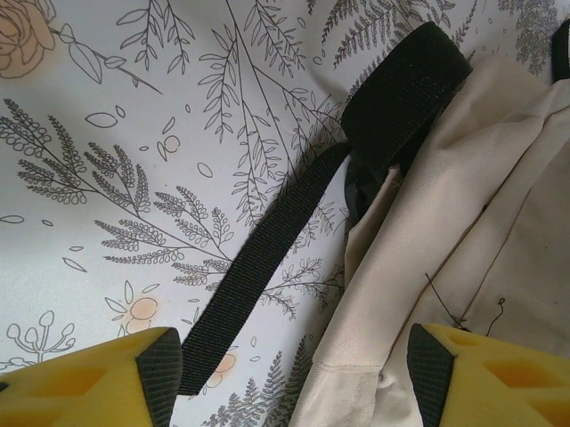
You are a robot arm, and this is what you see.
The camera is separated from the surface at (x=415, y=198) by 168 mm.
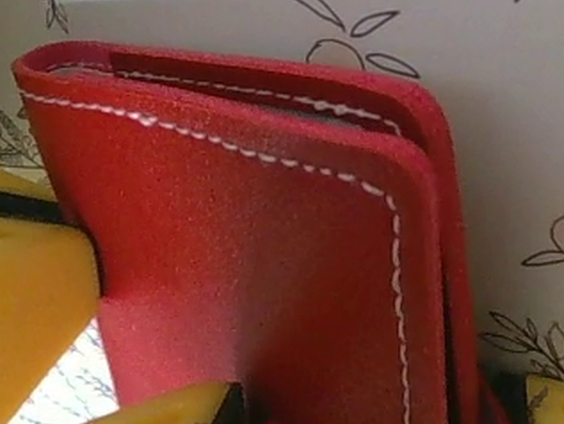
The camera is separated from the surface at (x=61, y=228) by 112 mm.
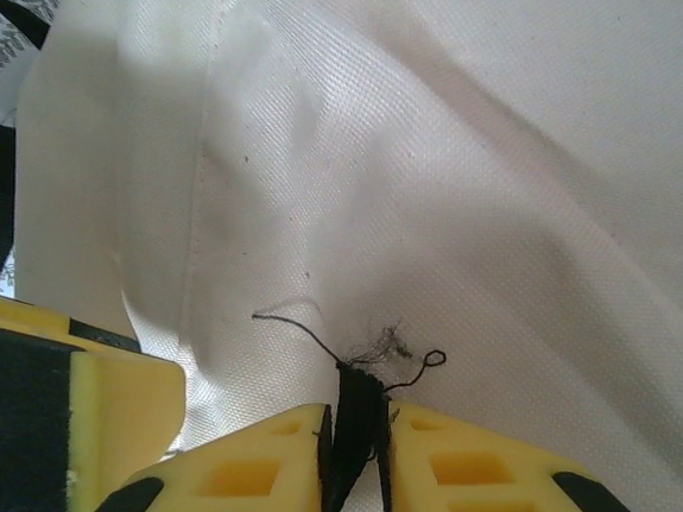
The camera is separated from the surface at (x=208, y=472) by 66 mm.
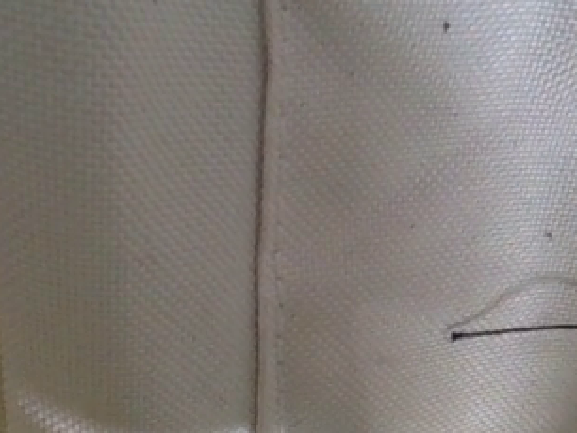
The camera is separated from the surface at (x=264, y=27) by 82 mm.
